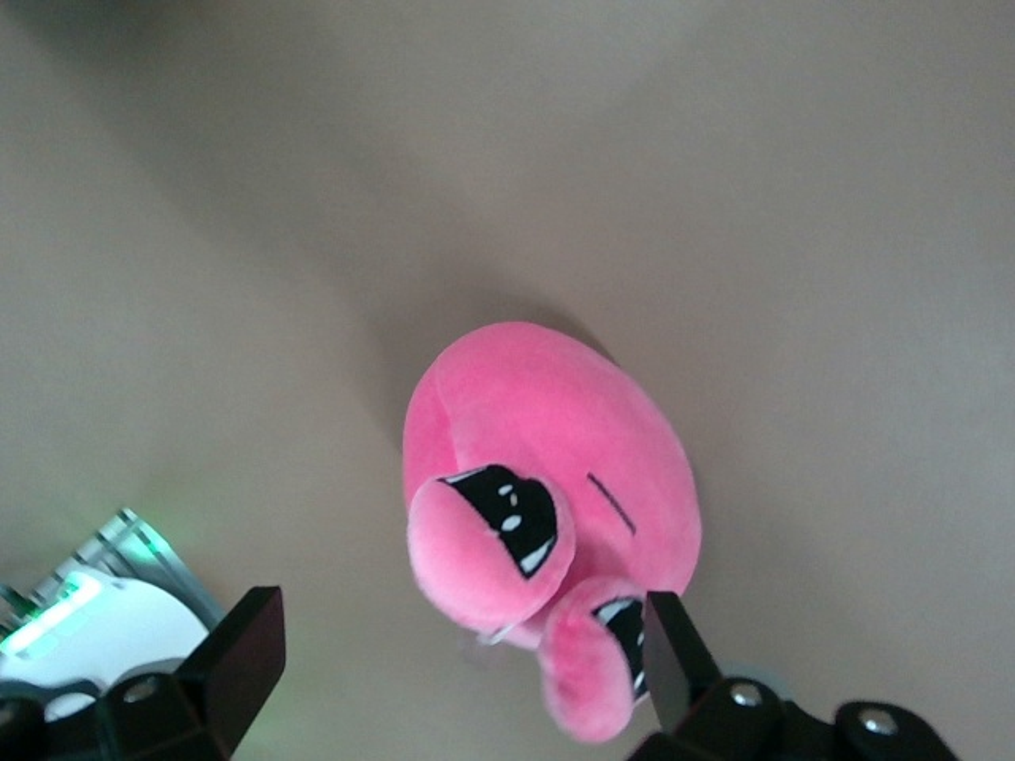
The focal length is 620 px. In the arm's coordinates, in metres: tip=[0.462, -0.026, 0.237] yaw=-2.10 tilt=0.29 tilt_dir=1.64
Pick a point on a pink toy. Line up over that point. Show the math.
Pink toy: at (551, 498)
Going straight down, the gripper lands at: (520, 501)
Offset right in the image ≈ 0.010 m
Offset up in the image ≈ -0.003 m
Image right, in the arm's axes = (cos(yaw), sin(yaw)) = (cos(-2.10), sin(-2.10)) = (-0.505, -0.863)
Image up, in the arm's axes = (-sin(yaw), cos(yaw)) = (0.863, -0.505)
Move = offset right × image right + offset up × image up = 0.010 × (-0.505, -0.863) + (-0.003) × (0.863, -0.505) = (-0.008, -0.007) m
Goal = tip + move = (0.462, -0.026) + (-0.008, -0.007) = (0.454, -0.033) m
Length of the move = √((-0.008)² + (-0.007)²) = 0.011 m
Lined up already (within 0.02 m)? 0.011 < 0.02, so yes
